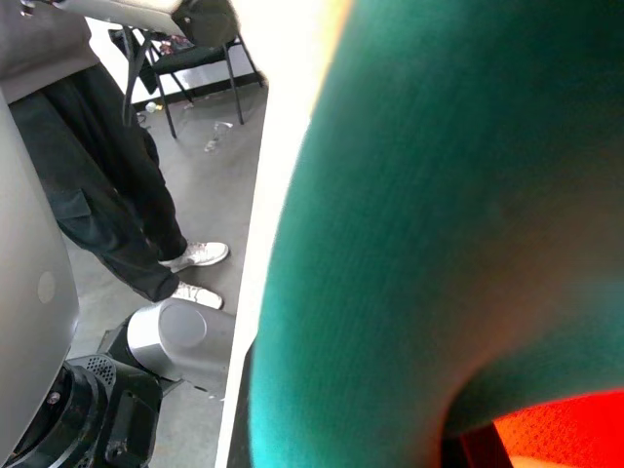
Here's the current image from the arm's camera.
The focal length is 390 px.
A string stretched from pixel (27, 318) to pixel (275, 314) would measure 201 millimetres.
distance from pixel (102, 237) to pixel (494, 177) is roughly 1023 millimetres
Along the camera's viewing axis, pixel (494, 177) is 53 millimetres out.
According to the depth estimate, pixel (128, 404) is 307 millimetres from the camera.
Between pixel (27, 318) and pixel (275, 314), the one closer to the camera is pixel (275, 314).
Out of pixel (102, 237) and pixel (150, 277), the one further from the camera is pixel (150, 277).
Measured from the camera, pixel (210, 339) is 416 millimetres away.
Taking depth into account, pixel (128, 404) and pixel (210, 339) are 118 millimetres apart.
